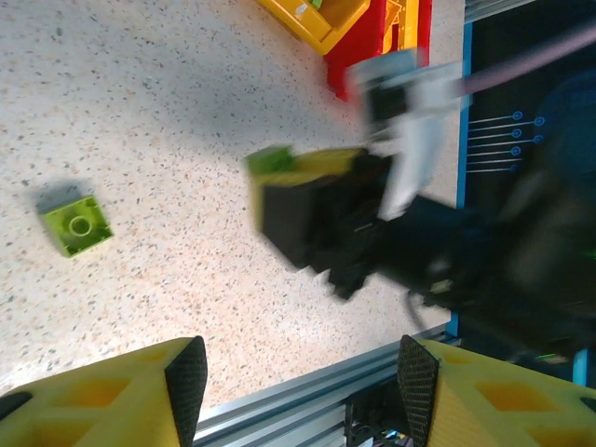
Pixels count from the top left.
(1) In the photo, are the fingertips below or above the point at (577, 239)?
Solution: below
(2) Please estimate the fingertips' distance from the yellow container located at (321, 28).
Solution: 36.6 cm
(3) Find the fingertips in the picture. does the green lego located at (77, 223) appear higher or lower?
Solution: higher
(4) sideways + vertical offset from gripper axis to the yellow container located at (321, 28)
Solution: right by 1.7 cm, then up by 8.3 cm
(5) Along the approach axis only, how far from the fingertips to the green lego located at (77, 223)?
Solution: 14.2 cm
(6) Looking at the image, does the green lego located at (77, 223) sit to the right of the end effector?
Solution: no
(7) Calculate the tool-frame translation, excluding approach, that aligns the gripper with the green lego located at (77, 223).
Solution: left by 15.0 cm, then down by 3.6 cm
